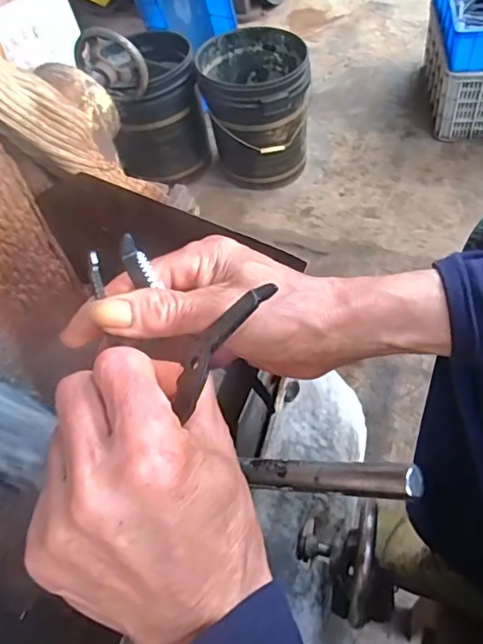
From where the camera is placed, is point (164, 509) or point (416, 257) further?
point (416, 257)

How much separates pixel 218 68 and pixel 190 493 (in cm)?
177.5

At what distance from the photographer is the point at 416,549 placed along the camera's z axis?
2.236 ft

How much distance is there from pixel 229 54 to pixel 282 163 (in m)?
0.434

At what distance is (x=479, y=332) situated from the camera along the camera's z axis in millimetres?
272

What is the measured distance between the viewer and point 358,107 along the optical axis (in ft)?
6.847

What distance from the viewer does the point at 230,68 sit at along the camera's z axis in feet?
5.723

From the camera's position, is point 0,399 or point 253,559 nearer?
point 253,559

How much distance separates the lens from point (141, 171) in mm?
1770

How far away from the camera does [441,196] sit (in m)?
1.683

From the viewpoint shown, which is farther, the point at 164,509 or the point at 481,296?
the point at 481,296

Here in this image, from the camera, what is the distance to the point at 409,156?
1.807m

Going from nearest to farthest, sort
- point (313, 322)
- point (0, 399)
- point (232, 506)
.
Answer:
point (232, 506) < point (313, 322) < point (0, 399)

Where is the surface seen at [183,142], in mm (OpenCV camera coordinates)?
(-202, -649, 1786)

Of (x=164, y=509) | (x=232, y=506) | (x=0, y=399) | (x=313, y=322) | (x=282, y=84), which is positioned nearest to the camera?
(x=164, y=509)

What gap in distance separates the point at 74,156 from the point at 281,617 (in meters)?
0.468

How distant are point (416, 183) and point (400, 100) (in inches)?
22.43

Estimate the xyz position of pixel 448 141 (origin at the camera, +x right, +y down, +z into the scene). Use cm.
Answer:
(78.9, -69.2, 183.3)

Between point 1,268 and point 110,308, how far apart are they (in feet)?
1.214

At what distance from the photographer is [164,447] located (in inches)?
7.88

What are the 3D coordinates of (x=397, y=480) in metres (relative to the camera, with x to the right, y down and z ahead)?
(0.088, 0.085, 0.294)

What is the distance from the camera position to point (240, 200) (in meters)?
1.799

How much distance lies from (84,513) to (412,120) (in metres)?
2.142
